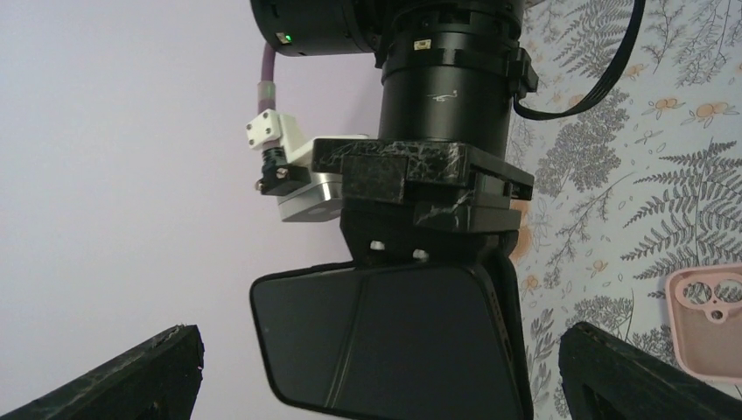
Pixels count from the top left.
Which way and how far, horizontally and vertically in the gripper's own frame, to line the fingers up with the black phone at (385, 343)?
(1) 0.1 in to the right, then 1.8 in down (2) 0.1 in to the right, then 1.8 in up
(1) 0.1 in to the right, then 1.8 in down
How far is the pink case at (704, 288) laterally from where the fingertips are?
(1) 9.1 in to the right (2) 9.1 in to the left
(1) 9.1 in to the right
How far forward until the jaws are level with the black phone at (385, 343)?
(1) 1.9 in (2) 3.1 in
(1) 1.9 in
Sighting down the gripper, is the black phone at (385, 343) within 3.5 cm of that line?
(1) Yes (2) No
(2) No
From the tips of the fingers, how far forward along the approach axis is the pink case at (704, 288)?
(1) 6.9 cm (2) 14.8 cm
(2) 14.8 cm
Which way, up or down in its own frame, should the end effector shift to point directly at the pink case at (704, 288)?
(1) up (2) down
(2) down
